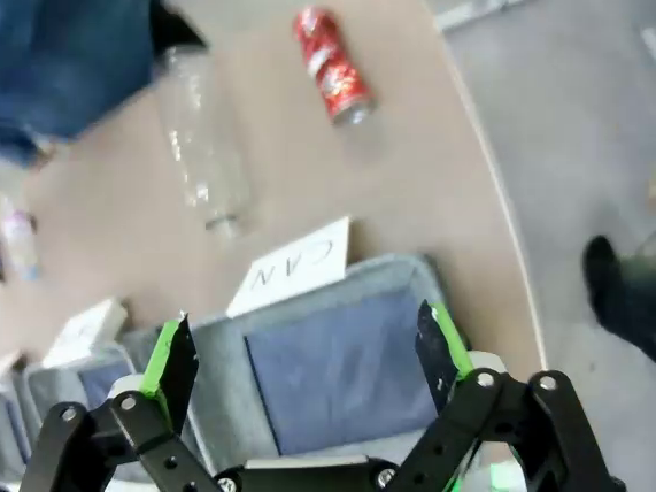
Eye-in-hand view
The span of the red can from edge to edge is 48 millimeters.
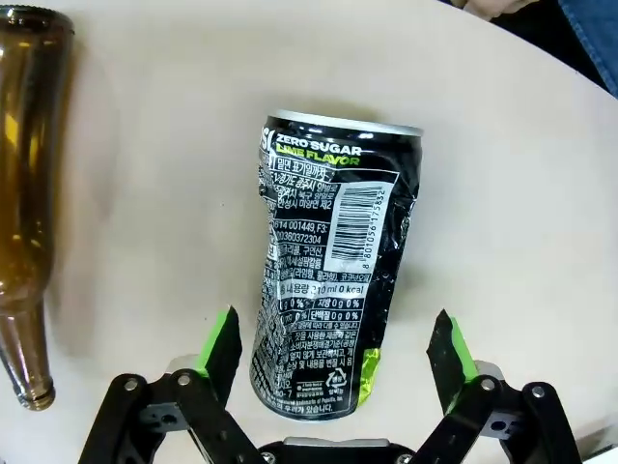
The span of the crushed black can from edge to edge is 42 millimeters.
